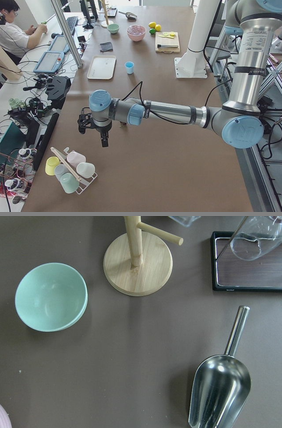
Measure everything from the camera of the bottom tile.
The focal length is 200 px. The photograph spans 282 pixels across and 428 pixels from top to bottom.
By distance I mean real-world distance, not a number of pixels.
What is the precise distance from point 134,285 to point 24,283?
21.2 cm

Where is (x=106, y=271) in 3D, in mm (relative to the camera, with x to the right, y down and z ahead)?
(-75, -105, 434)

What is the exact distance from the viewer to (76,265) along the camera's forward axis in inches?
17.75

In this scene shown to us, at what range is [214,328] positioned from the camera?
16.33 inches

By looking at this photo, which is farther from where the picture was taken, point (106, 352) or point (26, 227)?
point (26, 227)

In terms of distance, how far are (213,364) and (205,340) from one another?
56mm

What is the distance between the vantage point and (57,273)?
0.403 meters

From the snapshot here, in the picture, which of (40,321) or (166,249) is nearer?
(40,321)

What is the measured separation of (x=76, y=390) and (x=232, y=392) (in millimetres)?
288

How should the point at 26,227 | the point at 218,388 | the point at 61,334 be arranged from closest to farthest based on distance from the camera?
the point at 218,388 → the point at 61,334 → the point at 26,227

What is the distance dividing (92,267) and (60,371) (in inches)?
8.97

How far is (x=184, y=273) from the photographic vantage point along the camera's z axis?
44.3 cm

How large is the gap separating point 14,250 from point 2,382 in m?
0.289

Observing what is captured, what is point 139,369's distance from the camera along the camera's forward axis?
0.400 m

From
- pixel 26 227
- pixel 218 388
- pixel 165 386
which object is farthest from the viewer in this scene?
pixel 26 227

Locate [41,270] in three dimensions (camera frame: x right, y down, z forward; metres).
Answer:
(-0.194, -0.099, 0.393)

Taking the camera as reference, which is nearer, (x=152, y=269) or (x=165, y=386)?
(x=165, y=386)

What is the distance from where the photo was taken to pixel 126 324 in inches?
16.55

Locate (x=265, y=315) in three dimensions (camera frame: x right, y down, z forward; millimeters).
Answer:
(254, -12, 418)

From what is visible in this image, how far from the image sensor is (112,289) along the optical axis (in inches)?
17.23

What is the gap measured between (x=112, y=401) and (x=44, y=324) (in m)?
0.197

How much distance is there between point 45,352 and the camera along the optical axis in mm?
411

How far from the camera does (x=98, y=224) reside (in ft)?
1.553
